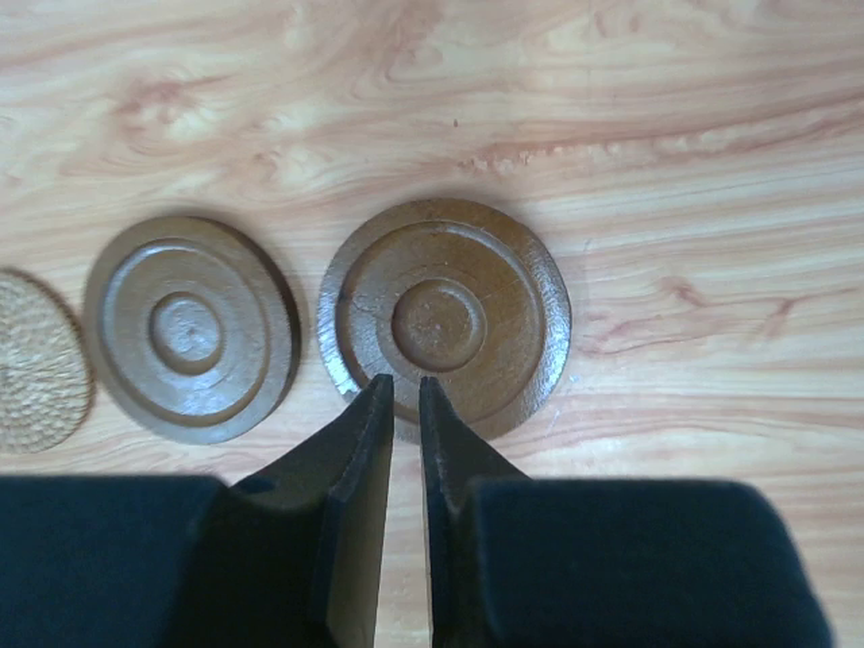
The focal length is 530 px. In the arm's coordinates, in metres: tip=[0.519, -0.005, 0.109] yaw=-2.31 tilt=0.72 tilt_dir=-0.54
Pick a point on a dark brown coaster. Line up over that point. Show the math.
Dark brown coaster: at (442, 289)
Going straight down, the gripper lands at: (446, 334)
Error right in the image ~ -0.002 m
Error up in the image ~ 0.020 m
Image right, in the arm's axes = (cos(yaw), sin(yaw)) = (cos(-2.31), sin(-2.31)) = (-0.674, -0.739)
Image up, in the arm's axes = (-sin(yaw), cos(yaw)) = (0.739, -0.674)
Move = error right * image right + error up * image up = -0.002 * (-0.674, -0.739) + 0.020 * (0.739, -0.674) = (0.016, -0.012) m
Goal = tip + move = (0.519, -0.005) + (0.016, -0.012) = (0.535, -0.017) m
Length of the move = sqrt(0.016**2 + (-0.012)**2) = 0.02000 m
Lined up before moving (within 0.02 m)? 0.02000 >= 0.02, so no
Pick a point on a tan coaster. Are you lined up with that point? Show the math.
Tan coaster: at (46, 385)
Going straight down, the gripper lands at: (446, 334)
Error right in the image ~ -0.211 m
Error up in the image ~ -0.034 m
Image right, in the arm's axes = (cos(yaw), sin(yaw)) = (cos(-2.31), sin(-2.31)) = (-0.674, -0.739)
Image up, in the arm's axes = (-sin(yaw), cos(yaw)) = (0.739, -0.674)
Move = error right * image right + error up * image up = -0.211 * (-0.674, -0.739) + (-0.034) * (0.739, -0.674) = (0.117, 0.179) m
Goal = tip + move = (0.519, -0.005) + (0.117, 0.179) = (0.636, 0.174) m
Length of the move = sqrt(0.117**2 + 0.179**2) = 0.214 m
Lined up (within 0.02 m)? 0.214 >= 0.02, so no
